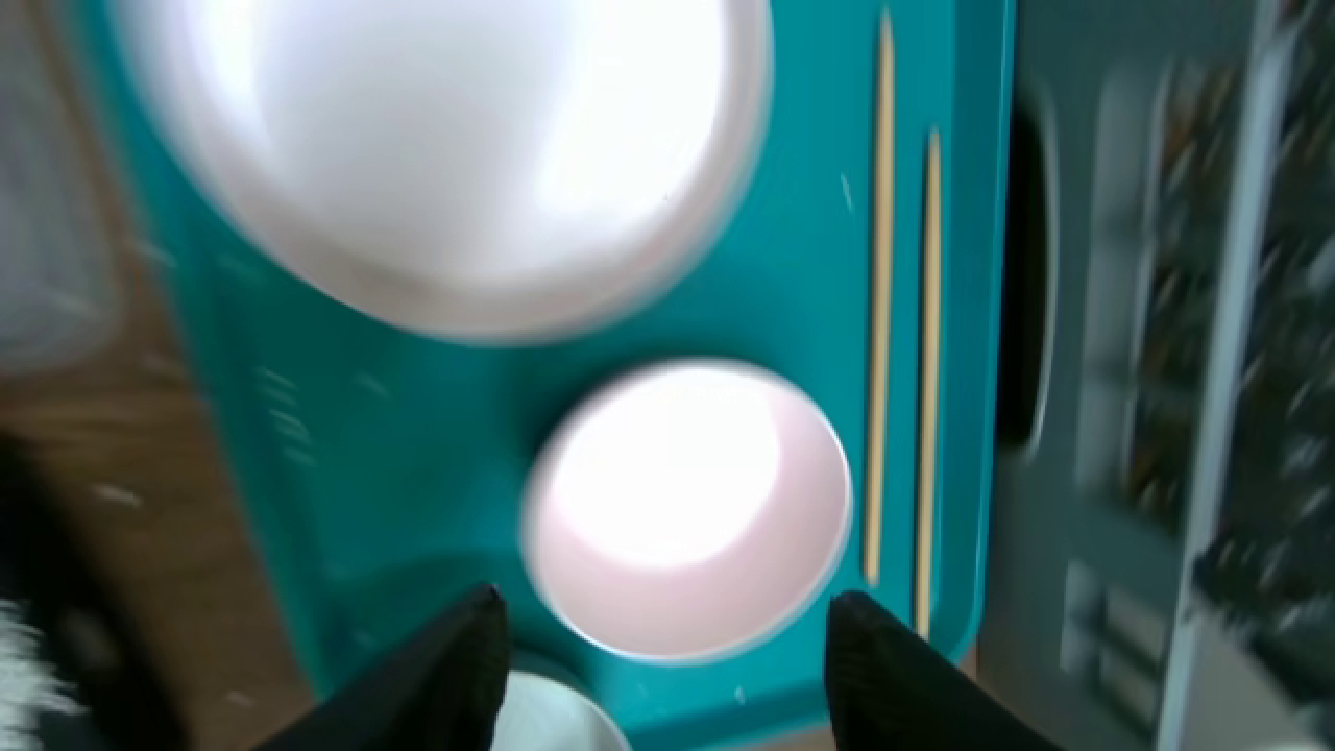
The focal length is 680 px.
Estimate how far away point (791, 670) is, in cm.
33.7
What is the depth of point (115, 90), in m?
0.201
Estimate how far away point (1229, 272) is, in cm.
19.5
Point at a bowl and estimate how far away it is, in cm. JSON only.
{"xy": [689, 507], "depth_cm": 28.6}
